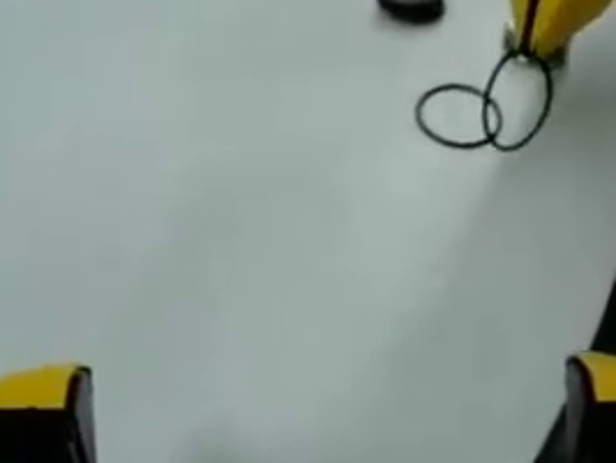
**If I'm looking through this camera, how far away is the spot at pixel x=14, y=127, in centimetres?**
25.8 cm

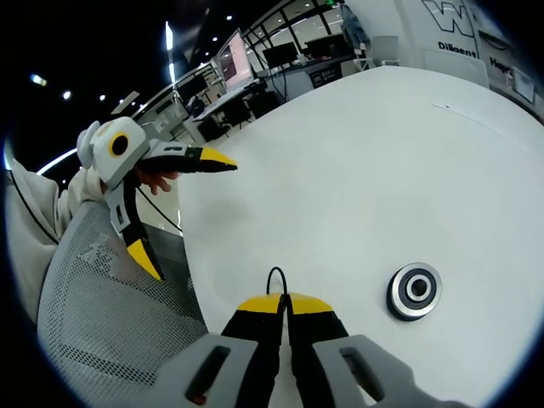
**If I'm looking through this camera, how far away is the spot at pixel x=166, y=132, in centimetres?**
441.8 cm

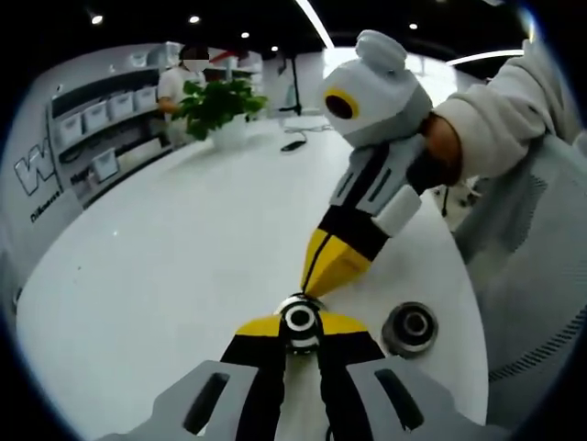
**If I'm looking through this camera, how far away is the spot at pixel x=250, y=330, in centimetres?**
8.3 cm

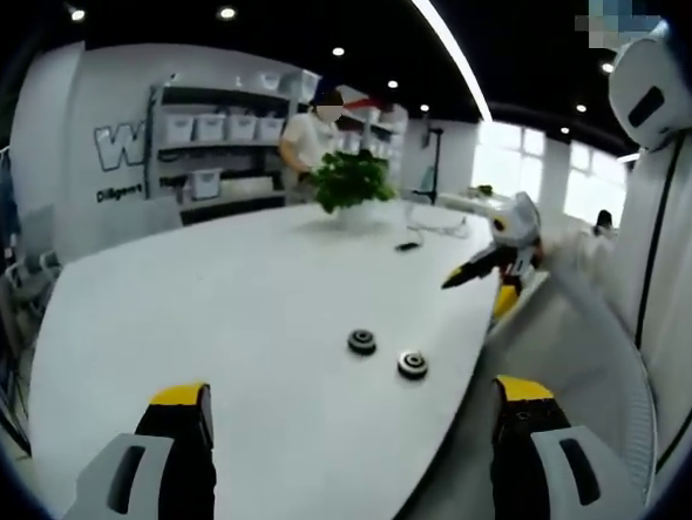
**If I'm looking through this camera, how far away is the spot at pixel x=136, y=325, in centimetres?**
32.9 cm

